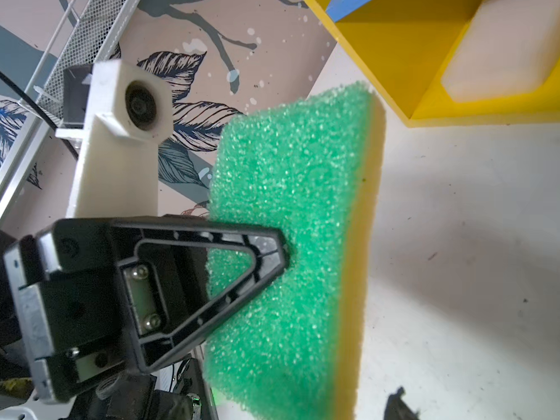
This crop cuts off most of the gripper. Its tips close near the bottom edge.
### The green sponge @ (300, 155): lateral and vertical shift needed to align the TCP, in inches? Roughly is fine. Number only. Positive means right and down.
0, -3

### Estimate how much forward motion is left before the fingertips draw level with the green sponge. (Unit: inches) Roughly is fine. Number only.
2

